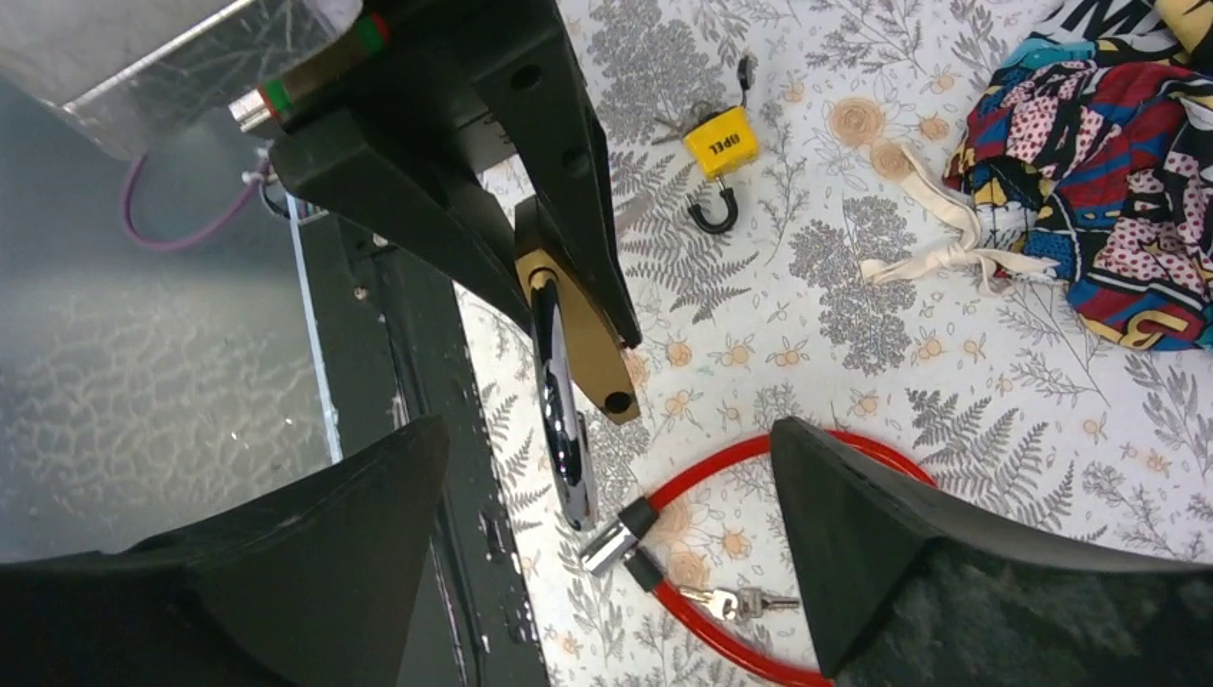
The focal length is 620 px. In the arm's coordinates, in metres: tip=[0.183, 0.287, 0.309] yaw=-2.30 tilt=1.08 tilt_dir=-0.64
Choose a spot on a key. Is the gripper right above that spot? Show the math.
Key: pixel (755, 601)
Where the gripper would land: (683, 458)
Gap right in the image ~ 0.047 m
Gap up in the image ~ -0.096 m
Image right, in the arm's axes = (cos(yaw), sin(yaw)) = (cos(-2.30), sin(-2.30)) = (-0.666, -0.746)
Image up, in the arm's axes = (-sin(yaw), cos(yaw)) = (0.746, -0.666)
Move = gap right * image right + gap up * image up = 0.047 * (-0.666, -0.746) + (-0.096) * (0.746, -0.666) = (-0.103, 0.029) m
Target = tip + move = (0.183, 0.287) + (-0.103, 0.029) = (0.080, 0.316) m
Distance to move = sqrt((-0.103)**2 + 0.029**2) = 0.107 m
Lined up (within 0.02 m)? 0.107 >= 0.02, so no
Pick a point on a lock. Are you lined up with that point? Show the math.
Lock: pixel (721, 142)
Where the gripper would land: (683, 458)
Gap right in the image ~ 0.036 m
Gap up in the image ~ 0.225 m
Image right, in the arm's axes = (cos(yaw), sin(yaw)) = (cos(-2.30), sin(-2.30)) = (-0.666, -0.746)
Image up, in the arm's axes = (-sin(yaw), cos(yaw)) = (0.746, -0.666)
Move = gap right * image right + gap up * image up = 0.036 * (-0.666, -0.746) + 0.225 * (0.746, -0.666) = (0.144, -0.177) m
Target = tip + move = (0.183, 0.287) + (0.144, -0.177) = (0.327, 0.110) m
Distance to move = sqrt(0.144**2 + (-0.177)**2) = 0.228 m
Lined up (within 0.02 m)? 0.228 >= 0.02, so no
